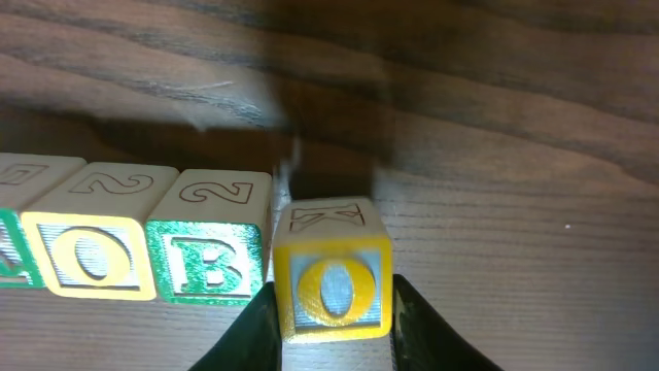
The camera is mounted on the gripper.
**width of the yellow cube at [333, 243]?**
3.0 cm

